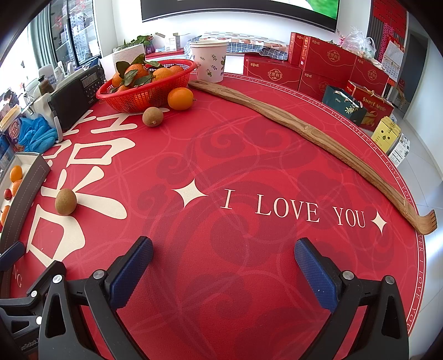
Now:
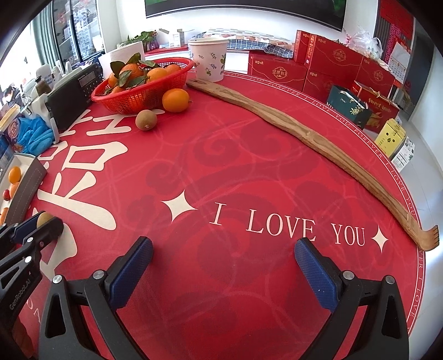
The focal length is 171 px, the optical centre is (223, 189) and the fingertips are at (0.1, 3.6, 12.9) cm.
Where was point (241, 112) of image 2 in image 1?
[243, 109]
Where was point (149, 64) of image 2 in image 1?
[154, 64]
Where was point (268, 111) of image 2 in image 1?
[268, 108]
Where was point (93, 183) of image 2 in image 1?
[101, 177]
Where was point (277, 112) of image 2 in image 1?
[276, 109]
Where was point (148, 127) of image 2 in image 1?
[155, 123]
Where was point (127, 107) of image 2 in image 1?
[133, 105]
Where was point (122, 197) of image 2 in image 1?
[132, 188]
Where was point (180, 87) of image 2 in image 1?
[184, 86]
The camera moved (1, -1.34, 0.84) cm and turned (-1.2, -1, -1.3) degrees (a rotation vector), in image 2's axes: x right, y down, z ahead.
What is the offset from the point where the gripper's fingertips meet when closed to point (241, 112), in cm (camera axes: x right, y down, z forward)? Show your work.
Same point in image 1: (243, 109)
Lens distortion: small
Corrected for the turn = (243, 109) rotated by (1.2, 1, 1.3) degrees = (248, 105)
Shift in x = 248 - 241 = 7 px, too small to triangulate
Estimated depth ≈ 20.7 cm
Right of the camera ≈ 2.4 cm
Down from the camera ≈ -10.2 cm
From the fingertips = (right, down, depth) - fingertips = (2.4, -10.2, 20.7) - (0.1, 3.6, 12.9) = (2.3, -13.8, 7.8) cm
Between the fingers? no
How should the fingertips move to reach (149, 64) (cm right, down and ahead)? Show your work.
Same point in image 1: (154, 64)
Lens distortion: too large to triangulate
Estimated depth ≈ 17.5 cm
Right of the camera ≈ -10.3 cm
Down from the camera ≈ -17.5 cm
From the fingertips = (right, down, depth) - fingertips = (-10.3, -17.5, 17.5) - (0.1, 3.6, 12.9) = (-10.4, -21.1, 4.6) cm
Between the fingers? no
